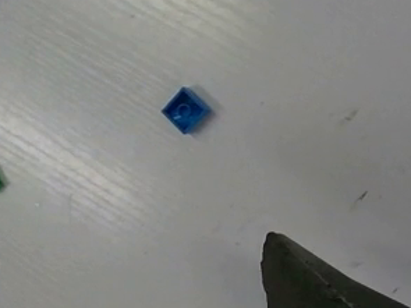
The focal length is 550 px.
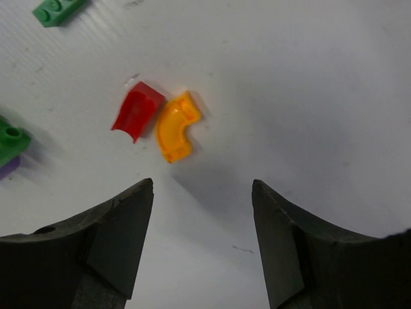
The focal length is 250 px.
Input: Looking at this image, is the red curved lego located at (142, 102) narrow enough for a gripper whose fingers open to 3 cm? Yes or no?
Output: yes
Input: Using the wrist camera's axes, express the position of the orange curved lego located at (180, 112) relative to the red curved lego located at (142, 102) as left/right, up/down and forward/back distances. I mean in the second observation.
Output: right 2 cm, then down 0 cm, then forward 1 cm
